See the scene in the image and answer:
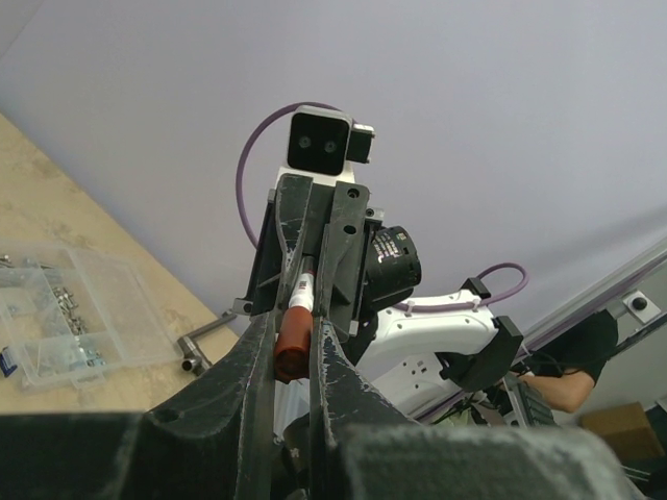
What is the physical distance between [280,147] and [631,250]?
2.181ft

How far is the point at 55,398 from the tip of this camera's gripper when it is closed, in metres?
0.498

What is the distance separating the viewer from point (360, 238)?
0.284 m

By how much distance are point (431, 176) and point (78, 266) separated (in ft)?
1.942

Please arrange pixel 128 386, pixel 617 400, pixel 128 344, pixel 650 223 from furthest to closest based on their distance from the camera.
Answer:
pixel 617 400 > pixel 650 223 > pixel 128 344 > pixel 128 386

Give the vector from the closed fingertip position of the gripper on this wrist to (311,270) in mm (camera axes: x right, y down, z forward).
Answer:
(1, -15, 79)

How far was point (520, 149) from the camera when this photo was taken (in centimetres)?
77.6

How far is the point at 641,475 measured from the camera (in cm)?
278.8

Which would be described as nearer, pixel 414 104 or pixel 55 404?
pixel 55 404

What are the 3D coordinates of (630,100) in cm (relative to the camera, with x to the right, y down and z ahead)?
(48.1, -24.3, 73.9)

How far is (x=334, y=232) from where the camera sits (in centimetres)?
26.0

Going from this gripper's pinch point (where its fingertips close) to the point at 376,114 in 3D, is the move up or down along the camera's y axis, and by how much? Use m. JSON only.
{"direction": "up", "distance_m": 0.258}

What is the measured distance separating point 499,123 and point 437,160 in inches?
4.63

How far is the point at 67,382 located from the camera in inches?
20.47

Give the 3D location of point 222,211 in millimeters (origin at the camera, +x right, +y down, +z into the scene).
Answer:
(-210, -72, 840)

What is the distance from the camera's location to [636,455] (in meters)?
2.802

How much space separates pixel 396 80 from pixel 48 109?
2.031ft

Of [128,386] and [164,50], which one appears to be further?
[164,50]

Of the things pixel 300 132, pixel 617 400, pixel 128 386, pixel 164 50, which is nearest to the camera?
pixel 300 132

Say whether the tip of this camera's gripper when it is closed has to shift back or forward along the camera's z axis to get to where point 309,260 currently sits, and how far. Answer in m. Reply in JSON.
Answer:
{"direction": "forward", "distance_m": 0.087}

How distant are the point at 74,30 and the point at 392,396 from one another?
78.2 cm

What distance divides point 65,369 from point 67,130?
47.7 centimetres

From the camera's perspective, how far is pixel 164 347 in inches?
27.94

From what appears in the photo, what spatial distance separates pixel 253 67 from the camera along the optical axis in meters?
0.753

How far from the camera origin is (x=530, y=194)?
802mm

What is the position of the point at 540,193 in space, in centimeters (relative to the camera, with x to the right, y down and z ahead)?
(36.4, -10.0, 80.1)

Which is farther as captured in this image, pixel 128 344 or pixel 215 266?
pixel 215 266
